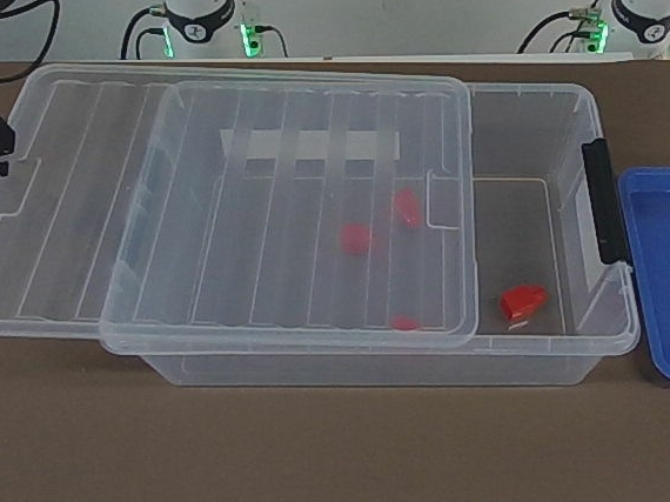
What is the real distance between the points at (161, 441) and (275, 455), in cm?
13.9
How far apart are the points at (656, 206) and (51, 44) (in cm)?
167.4
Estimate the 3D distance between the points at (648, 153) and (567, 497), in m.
0.548
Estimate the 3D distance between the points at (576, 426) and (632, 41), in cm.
75.5
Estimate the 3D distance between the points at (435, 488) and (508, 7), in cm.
141.5
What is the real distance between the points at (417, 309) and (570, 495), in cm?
29.3
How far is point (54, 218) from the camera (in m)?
0.836
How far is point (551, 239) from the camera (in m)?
1.041
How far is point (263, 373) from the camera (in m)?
0.916
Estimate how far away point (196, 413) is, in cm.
88.4
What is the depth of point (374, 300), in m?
0.782
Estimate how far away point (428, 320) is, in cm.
77.0
